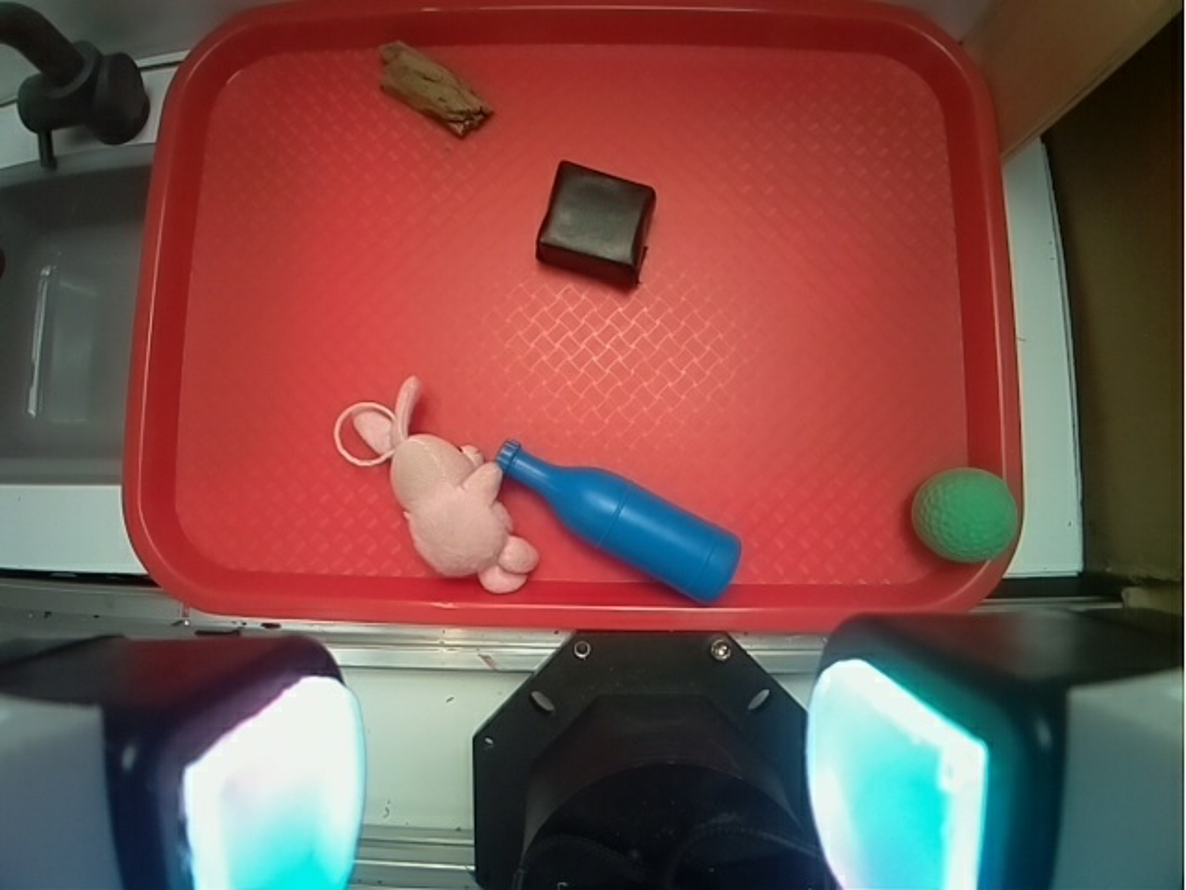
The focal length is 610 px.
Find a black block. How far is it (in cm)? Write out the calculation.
Location: (597, 223)
Edge pixels: (582, 275), (613, 176)
Span in pixels = sqrt((613 - 582)^2 + (275 - 176)^2) = 104 px
Actual span: about 4.8 cm
Distance from the camera = focal length * actual span / span in pixels = 610 * 4.8 / 104 = 28.2 cm
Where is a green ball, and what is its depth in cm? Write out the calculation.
Location: (966, 514)
Edge pixels: (912, 515), (1018, 515)
Span in pixels = 1018 - 912 = 106 px
Actual span: about 4.3 cm
Distance from the camera = focal length * actual span / span in pixels = 610 * 4.3 / 106 = 24.7 cm
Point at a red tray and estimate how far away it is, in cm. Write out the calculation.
Location: (836, 332)
Edge pixels: (138, 316), (1012, 316)
Span in pixels = 1012 - 138 = 874 px
Actual span: about 42.4 cm
Distance from the camera = focal length * actual span / span in pixels = 610 * 42.4 / 874 = 29.6 cm
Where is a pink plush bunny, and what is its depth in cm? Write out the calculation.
Location: (447, 497)
Edge pixels: (377, 404), (517, 589)
Span in pixels = sqrt((517 - 377)^2 + (589 - 404)^2) = 232 px
Actual span: about 10.9 cm
Distance from the camera = focal length * actual span / span in pixels = 610 * 10.9 / 232 = 28.7 cm
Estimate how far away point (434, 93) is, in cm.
29.8
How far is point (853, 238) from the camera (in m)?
0.29
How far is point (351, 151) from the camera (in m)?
0.30
